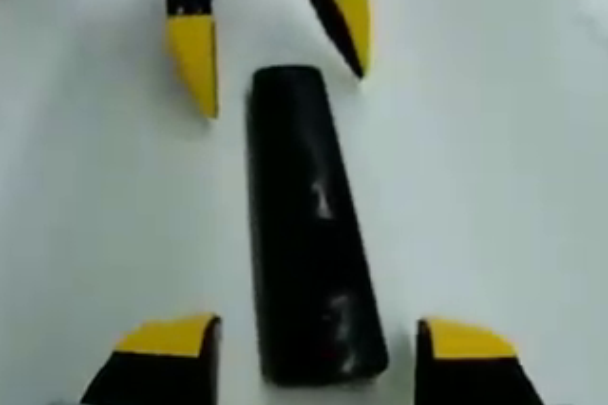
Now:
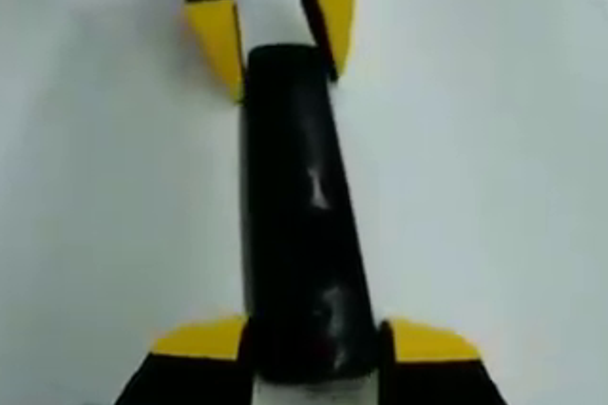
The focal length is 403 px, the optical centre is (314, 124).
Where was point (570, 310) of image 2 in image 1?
[568, 311]
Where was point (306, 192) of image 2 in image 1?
[312, 203]
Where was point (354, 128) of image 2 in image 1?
[354, 142]
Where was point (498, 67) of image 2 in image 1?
[491, 83]
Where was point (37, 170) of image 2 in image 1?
[43, 182]
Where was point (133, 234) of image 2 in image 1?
[142, 244]
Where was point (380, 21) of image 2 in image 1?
[377, 41]
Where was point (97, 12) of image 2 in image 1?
[101, 30]
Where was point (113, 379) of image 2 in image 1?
hidden
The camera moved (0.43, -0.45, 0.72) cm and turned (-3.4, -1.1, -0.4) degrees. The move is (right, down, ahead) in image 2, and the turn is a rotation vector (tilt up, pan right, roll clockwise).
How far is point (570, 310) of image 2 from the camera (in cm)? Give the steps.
Same point in image 1: (568, 311)
Lens distortion: too large to triangulate
Depth ≈ 12.9 cm
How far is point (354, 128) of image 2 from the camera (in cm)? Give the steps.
Same point in image 1: (354, 142)
Lens distortion: small
Without the rotation = (354, 142) rotated by (3.4, 1.1, 0.4) degrees = (362, 118)
Shift in y = 118 - 128 = -10 px
Pixels from centre = 118 - 124 = -6 px
Depth = (focal length × move down - pixels from centre × move ahead) / shift = (403 × (-0.45) - (-6) × 0.72) / (-10) = (-181.35 - (-4.32)) / (-10) = -177.03 / (-10) = 17.7 cm
